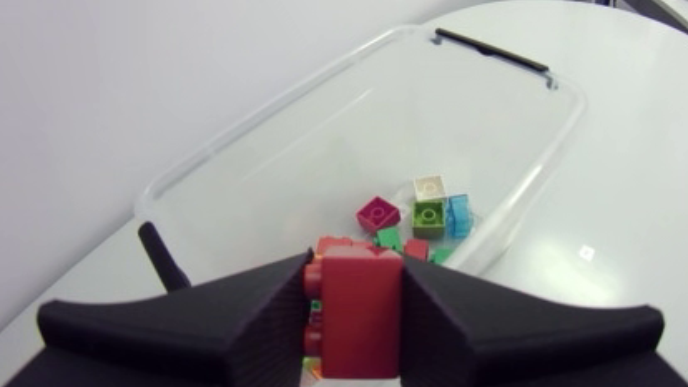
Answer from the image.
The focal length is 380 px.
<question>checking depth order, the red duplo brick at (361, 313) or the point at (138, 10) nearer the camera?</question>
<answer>the red duplo brick at (361, 313)</answer>
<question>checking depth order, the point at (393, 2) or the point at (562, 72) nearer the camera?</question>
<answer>the point at (562, 72)</answer>
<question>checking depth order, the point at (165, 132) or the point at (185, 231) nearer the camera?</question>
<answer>the point at (185, 231)</answer>
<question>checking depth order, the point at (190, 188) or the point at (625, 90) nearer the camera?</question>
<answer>the point at (190, 188)</answer>
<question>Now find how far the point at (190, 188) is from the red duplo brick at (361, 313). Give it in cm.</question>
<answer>about 20.1 cm</answer>
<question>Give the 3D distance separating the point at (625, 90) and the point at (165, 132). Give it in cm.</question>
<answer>about 70.1 cm</answer>
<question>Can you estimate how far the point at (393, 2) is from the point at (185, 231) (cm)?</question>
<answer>about 56.8 cm</answer>
